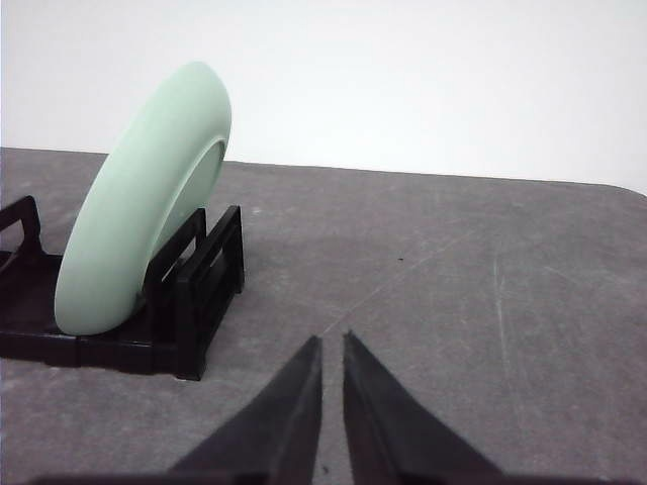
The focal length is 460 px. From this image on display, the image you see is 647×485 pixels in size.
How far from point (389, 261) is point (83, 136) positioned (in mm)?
556

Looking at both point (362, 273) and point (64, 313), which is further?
point (362, 273)

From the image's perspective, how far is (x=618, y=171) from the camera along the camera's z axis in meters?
0.706

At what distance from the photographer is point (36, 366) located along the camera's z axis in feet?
1.004

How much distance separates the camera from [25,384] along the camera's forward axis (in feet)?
0.955

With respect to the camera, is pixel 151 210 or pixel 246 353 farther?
pixel 246 353

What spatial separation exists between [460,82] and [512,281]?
1.152ft

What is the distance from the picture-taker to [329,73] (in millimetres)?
665

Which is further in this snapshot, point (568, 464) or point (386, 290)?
point (386, 290)

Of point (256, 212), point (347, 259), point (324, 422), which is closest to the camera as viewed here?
point (324, 422)

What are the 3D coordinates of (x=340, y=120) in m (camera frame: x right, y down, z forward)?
(0.012, -0.183, 0.694)

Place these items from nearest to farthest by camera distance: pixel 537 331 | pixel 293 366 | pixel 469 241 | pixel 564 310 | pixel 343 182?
pixel 293 366
pixel 537 331
pixel 564 310
pixel 469 241
pixel 343 182

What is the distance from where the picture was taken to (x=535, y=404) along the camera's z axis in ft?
0.977

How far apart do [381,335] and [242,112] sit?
18.57 inches

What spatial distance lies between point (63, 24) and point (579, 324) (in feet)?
2.469

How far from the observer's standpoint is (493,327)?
14.48 inches

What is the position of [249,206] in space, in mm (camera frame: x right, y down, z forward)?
(-102, -43, 562)

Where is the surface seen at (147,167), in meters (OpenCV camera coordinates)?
(-0.093, -0.037, 0.231)

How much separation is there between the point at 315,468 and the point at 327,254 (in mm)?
242

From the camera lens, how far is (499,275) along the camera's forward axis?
444 mm

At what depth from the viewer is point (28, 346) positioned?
305 millimetres

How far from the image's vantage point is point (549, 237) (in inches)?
20.67

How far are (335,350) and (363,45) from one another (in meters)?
0.476
